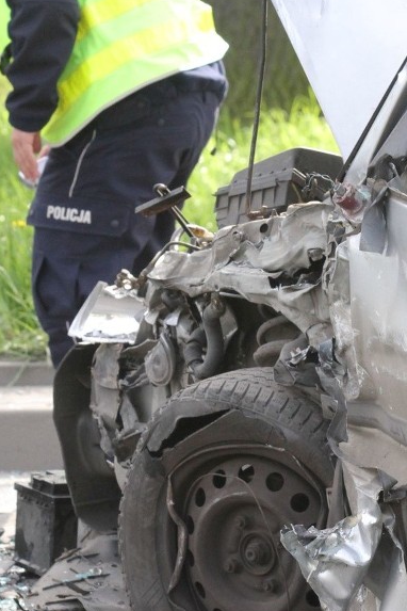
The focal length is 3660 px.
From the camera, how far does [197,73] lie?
11479 mm

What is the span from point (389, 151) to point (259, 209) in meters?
1.43

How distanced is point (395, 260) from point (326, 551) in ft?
1.95

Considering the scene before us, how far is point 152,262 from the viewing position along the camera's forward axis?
9251 millimetres

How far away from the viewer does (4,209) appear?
58.2 feet

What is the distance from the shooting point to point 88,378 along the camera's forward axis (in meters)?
9.99

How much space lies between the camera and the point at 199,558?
825cm

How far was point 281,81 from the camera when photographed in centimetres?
2155

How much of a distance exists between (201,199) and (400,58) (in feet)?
31.3

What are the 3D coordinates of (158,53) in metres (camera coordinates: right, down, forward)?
(-0.14, -0.78, 11.32)

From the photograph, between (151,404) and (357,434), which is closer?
(357,434)

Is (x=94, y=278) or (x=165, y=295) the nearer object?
(x=165, y=295)

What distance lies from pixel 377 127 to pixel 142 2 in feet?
12.5

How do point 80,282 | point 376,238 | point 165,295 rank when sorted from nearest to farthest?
point 376,238, point 165,295, point 80,282

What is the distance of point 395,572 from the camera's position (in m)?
7.01

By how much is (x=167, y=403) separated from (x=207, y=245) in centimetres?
70

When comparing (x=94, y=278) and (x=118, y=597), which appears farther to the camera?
(x=94, y=278)

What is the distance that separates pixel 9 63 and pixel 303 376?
3392 mm

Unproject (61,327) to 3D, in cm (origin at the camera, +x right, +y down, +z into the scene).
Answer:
(-45, 7, 1146)

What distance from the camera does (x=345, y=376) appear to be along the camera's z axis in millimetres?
7546

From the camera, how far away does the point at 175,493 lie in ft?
27.5

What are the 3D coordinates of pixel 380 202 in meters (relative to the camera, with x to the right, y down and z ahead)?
(0.35, -0.20, 7.22)

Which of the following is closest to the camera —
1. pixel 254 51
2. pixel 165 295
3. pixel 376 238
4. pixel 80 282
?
pixel 376 238
